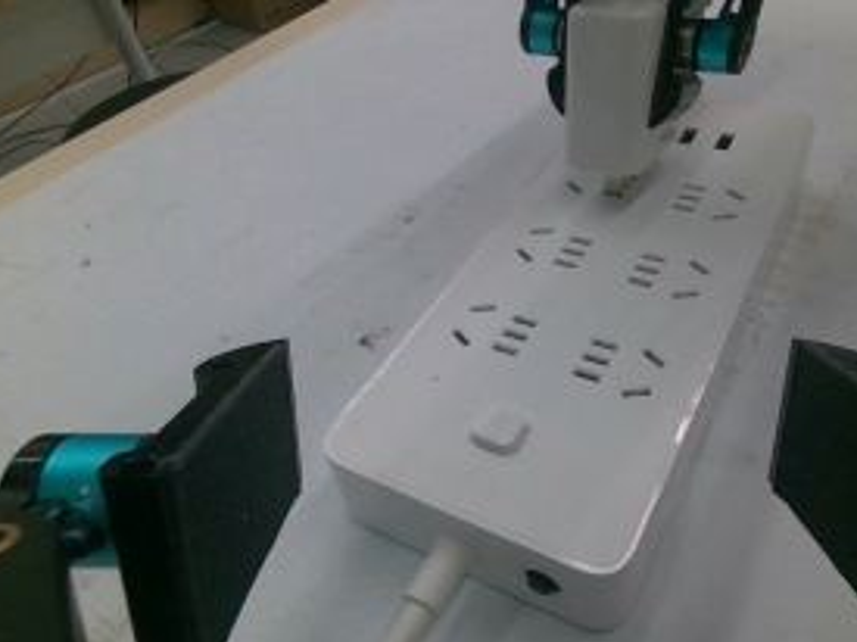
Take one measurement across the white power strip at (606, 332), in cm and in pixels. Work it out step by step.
True size ≈ 8.6 cm
Endpoints: (466, 269), (718, 384)
Apparent size = √((718 - 466)² + (384 - 269)²) = 277 px
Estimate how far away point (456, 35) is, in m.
0.43
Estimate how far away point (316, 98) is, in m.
0.40
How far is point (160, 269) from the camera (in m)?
0.30
